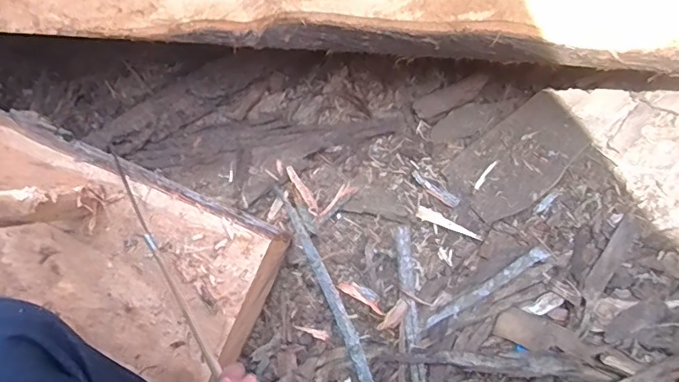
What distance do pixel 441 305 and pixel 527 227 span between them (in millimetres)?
204

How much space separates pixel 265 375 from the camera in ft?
2.827

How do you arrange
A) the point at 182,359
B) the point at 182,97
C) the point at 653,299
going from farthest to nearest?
the point at 182,97, the point at 653,299, the point at 182,359

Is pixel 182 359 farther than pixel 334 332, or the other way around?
pixel 334 332

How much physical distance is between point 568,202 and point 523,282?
16.3cm

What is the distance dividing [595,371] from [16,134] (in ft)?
3.145

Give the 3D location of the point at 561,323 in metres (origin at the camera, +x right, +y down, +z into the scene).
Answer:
(0.365, 0.219, 0.830)

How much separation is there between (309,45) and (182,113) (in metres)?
0.332

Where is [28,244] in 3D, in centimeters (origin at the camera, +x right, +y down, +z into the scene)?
(-43.5, 7.5, 71.9)

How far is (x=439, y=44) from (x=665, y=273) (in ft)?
1.810

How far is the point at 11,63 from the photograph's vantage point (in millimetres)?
1119

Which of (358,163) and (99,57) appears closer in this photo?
(358,163)

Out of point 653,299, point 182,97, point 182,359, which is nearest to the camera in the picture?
point 182,359

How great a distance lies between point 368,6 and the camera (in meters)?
0.703

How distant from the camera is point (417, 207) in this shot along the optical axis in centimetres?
90.3

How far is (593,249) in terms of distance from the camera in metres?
0.856

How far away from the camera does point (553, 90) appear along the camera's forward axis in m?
0.940

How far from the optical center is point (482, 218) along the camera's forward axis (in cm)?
89.2

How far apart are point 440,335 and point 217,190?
1.525ft

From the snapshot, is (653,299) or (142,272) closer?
(142,272)

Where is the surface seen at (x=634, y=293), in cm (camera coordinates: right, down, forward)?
(49.3, 17.1, 84.0)

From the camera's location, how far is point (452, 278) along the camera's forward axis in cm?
87.8

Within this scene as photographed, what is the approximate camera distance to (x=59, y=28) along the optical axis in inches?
28.45
